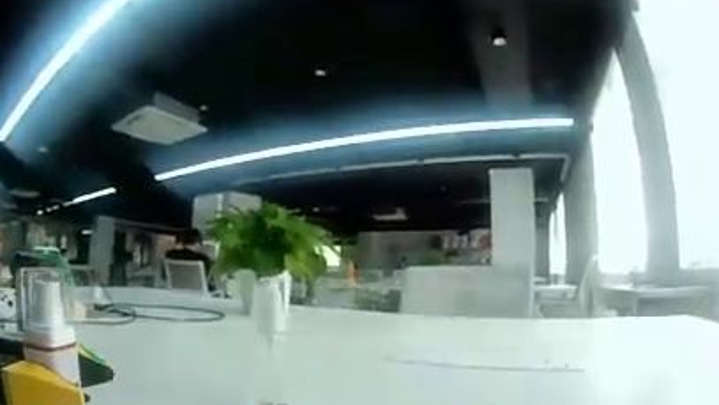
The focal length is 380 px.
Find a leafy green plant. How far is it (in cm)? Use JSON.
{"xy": [265, 239], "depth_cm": 93.3}
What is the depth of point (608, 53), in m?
2.48
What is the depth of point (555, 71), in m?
2.88
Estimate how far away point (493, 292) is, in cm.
117.5
